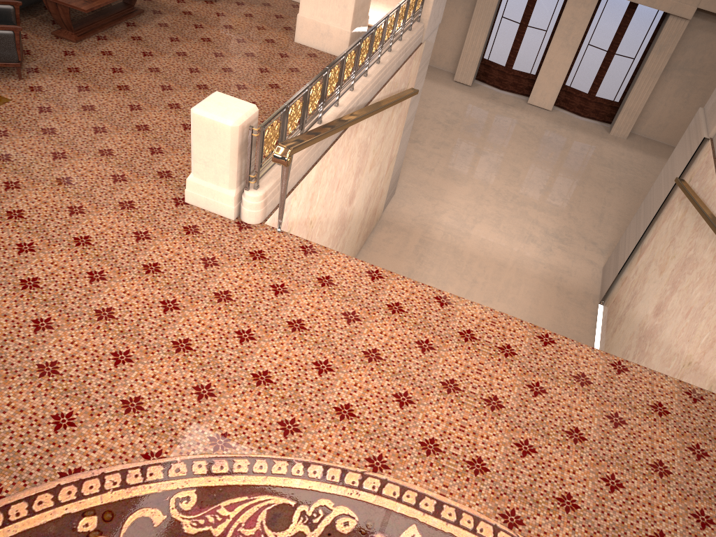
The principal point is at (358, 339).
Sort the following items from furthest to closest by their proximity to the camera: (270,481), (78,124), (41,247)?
(78,124) > (41,247) > (270,481)

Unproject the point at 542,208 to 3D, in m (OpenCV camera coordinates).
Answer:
(3.56, -2.53, 11.86)

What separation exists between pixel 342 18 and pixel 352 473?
5924 mm

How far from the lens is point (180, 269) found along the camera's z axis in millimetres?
4452

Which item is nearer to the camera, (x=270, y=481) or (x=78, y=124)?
(x=270, y=481)

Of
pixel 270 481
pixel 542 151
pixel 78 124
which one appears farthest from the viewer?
pixel 542 151

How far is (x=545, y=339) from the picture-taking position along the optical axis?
4.65m

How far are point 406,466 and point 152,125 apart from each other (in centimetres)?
409

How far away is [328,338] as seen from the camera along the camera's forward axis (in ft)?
13.9

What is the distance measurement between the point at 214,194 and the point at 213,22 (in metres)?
3.97

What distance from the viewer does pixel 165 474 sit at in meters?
3.33

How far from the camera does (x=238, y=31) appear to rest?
7.57 m

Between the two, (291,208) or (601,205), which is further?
(601,205)

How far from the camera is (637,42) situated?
13.8 metres

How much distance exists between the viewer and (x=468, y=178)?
12.1 meters

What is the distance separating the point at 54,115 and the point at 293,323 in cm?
323

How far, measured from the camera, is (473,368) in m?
4.30

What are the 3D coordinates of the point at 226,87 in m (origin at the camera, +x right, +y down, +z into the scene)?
(-1.39, -2.67, 6.52)

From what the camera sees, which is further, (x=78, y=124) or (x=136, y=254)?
(x=78, y=124)

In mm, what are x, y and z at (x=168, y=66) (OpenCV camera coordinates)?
(-2025, -2917, 6597)

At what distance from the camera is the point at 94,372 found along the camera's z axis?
370 cm

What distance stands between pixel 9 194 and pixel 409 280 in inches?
123

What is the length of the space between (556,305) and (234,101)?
6.74 metres
